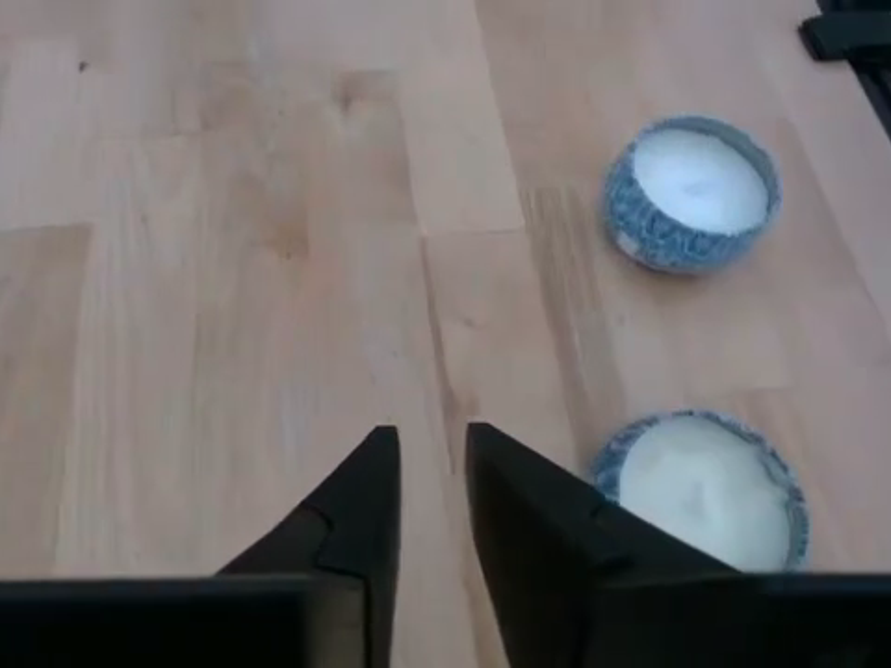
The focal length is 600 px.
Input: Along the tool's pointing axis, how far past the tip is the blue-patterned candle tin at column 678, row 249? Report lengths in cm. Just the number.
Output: 13.3
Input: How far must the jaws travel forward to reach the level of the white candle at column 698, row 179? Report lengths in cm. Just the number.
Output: 14.6
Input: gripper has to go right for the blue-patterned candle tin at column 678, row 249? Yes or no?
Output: yes
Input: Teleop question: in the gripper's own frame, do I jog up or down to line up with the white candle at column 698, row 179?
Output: up
